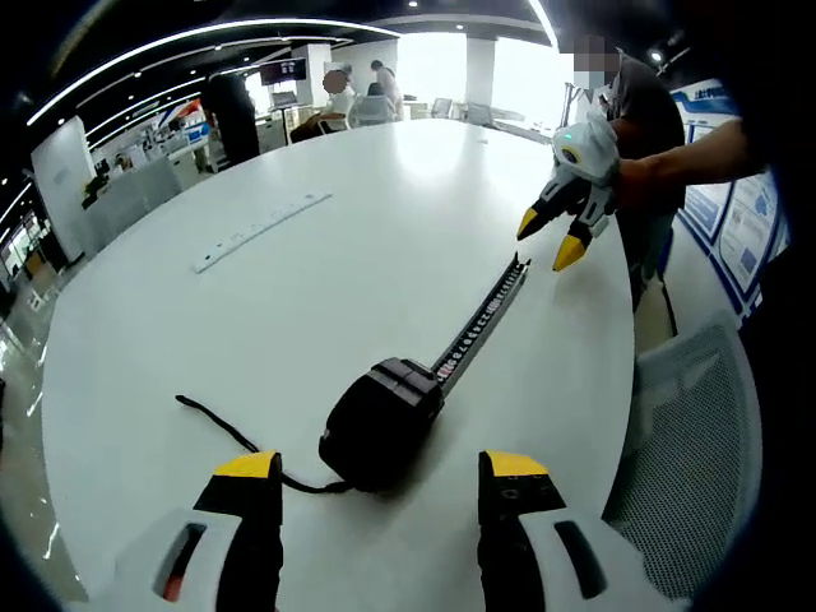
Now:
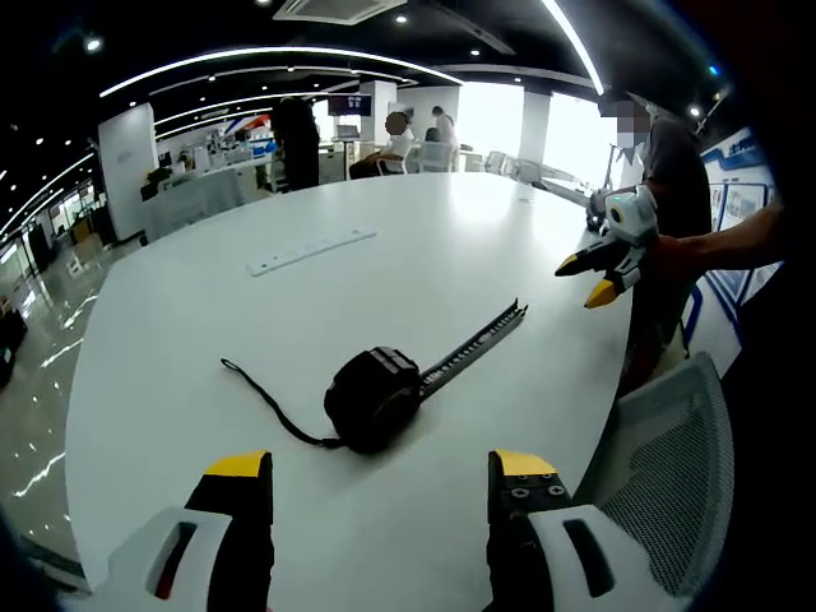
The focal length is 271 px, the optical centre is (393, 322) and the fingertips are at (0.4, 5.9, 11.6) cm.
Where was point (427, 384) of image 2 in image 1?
[442, 382]
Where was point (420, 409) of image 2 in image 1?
[438, 418]
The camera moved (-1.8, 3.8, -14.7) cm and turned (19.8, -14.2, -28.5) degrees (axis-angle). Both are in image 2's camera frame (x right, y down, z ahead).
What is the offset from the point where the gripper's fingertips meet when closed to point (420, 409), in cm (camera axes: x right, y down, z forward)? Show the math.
In image 1: (438, 418)
Lens distortion: small
With the camera's turn undone = (438, 418) rotated by (-19.8, 14.2, 28.5) degrees = (432, 584)
Disparity in y = 584 - 409 = 175 px
Pixels from centre = 584 - 322 = 262 px
Depth = (focal length × move down - pixels from centre × move ahead) / disparity = (271 × 3.8 - 262 × (-14.7)) / 175 = (1029.8 - (-3851.4)) / 175 = 4881.2 / 175 = 27.9 cm
Right of the camera ≈ 2.8 cm
Down from the camera ≈ 9.4 cm
Offset = (right, down, depth) - fingertips = (2.8, 9.4, 27.9) - (0.4, 5.9, 11.6) = (2.4, 3.5, 16.3) cm
Between the fingers? no
